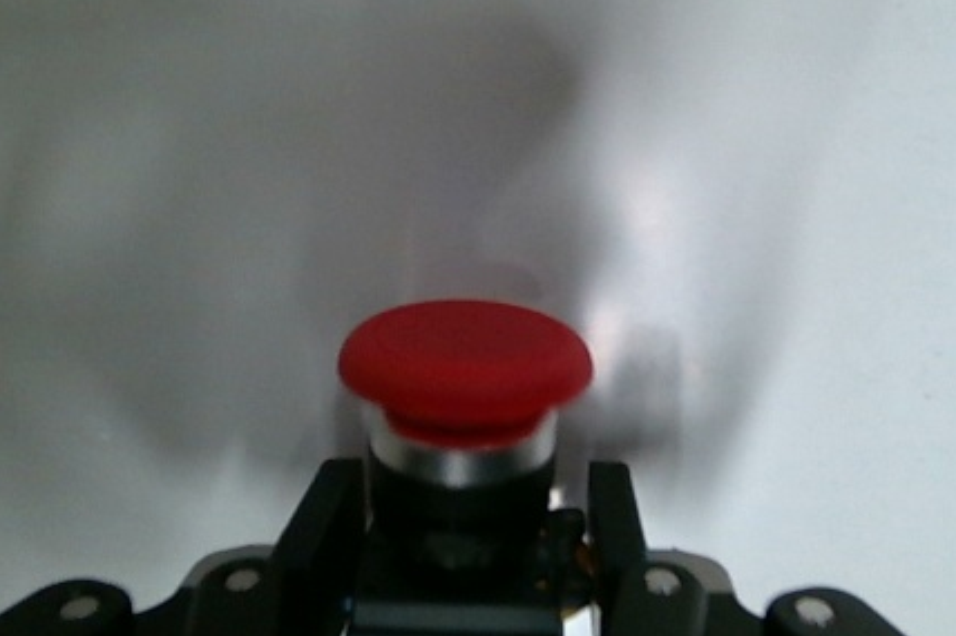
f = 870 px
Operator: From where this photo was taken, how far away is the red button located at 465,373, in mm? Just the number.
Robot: 126
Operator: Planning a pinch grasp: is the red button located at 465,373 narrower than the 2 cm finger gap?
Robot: No
